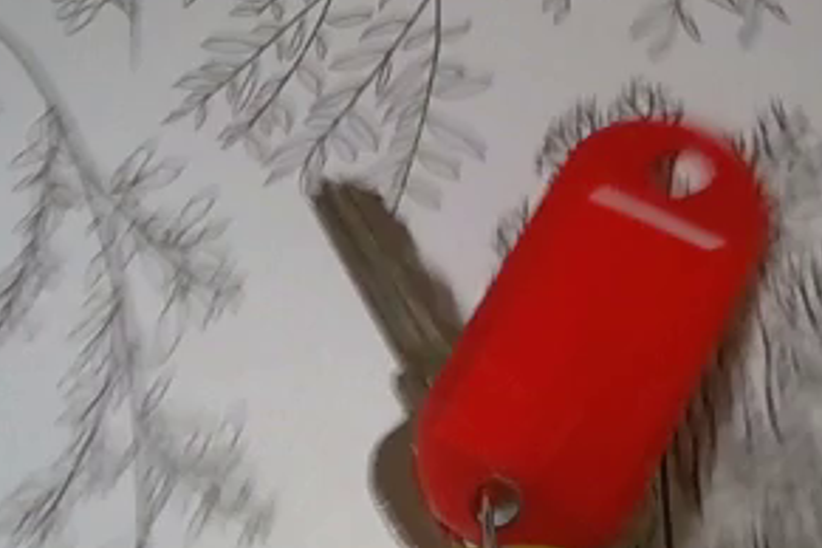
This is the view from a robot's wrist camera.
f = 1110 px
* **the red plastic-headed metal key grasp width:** 0.8 in.
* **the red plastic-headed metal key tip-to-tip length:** 1.6 in.
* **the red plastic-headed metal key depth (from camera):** 4.1 in.
